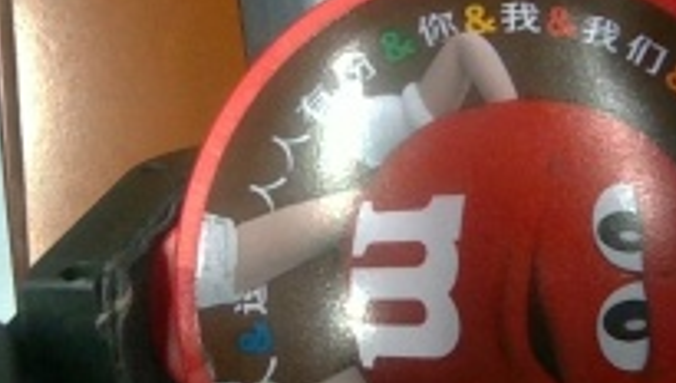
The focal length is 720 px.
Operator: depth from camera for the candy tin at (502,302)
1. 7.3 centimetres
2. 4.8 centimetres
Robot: 1. 7.3 centimetres
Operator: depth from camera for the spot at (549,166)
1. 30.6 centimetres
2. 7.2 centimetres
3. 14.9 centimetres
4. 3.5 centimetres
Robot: 2. 7.2 centimetres
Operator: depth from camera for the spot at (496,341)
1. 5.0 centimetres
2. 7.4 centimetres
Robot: 2. 7.4 centimetres
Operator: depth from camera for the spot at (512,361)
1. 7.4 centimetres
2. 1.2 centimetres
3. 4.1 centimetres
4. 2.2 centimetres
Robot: 1. 7.4 centimetres
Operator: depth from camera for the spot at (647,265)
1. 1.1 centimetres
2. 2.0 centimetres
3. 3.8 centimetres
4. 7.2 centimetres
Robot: 4. 7.2 centimetres
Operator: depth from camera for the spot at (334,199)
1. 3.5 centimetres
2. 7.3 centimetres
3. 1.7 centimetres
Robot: 2. 7.3 centimetres
